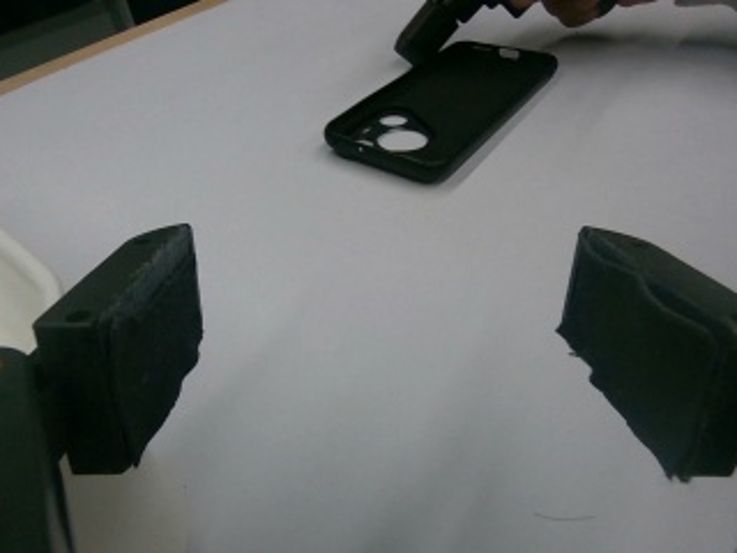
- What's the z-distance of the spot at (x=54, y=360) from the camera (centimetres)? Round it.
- Roughly 7 centimetres
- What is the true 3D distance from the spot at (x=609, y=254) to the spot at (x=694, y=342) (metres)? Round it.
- Roughly 0.02 metres
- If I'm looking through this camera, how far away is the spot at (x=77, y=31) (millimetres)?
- Roughly 1542 millimetres
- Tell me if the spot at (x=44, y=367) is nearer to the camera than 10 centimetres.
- Yes
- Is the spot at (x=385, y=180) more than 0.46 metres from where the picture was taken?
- No
